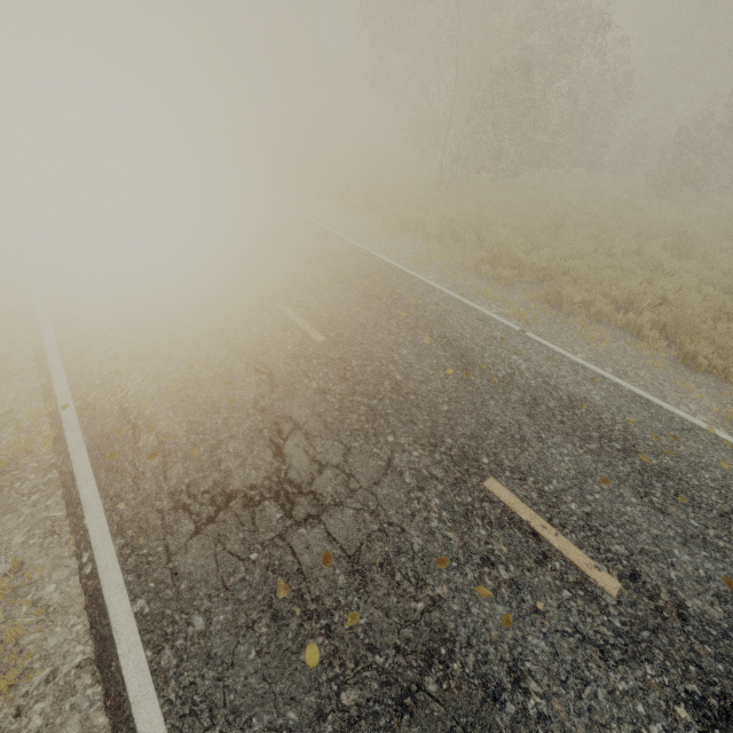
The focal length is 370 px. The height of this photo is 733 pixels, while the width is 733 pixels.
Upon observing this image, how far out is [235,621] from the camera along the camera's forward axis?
3137 millimetres

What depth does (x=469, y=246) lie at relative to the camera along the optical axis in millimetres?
10836

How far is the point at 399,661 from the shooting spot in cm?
296

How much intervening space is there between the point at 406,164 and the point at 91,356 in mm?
19763

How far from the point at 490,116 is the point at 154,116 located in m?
28.3

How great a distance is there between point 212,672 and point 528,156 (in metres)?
20.4

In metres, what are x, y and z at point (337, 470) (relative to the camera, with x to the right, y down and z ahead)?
(-0.34, 1.22, 4.32)

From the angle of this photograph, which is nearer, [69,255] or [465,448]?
[465,448]

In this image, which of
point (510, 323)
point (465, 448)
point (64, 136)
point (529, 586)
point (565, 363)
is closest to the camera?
point (529, 586)

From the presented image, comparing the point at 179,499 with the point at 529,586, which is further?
the point at 179,499

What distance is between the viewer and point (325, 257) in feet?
30.7

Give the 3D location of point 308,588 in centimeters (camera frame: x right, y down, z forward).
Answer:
(-53, 203, 335)

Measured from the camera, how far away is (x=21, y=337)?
20.5 feet

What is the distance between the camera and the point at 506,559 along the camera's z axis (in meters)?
3.63

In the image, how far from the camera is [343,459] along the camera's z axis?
444 cm

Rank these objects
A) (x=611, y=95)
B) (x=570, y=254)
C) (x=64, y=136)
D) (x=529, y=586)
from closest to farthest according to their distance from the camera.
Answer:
(x=529, y=586), (x=570, y=254), (x=64, y=136), (x=611, y=95)

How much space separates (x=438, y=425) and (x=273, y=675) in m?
3.15

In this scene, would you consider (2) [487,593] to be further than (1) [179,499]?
No

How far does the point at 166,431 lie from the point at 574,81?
19054mm

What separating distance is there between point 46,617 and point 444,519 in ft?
12.3

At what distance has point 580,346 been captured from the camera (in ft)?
24.0

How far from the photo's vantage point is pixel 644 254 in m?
11.4

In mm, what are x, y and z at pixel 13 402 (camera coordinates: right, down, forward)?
(-4945, 505, 5129)
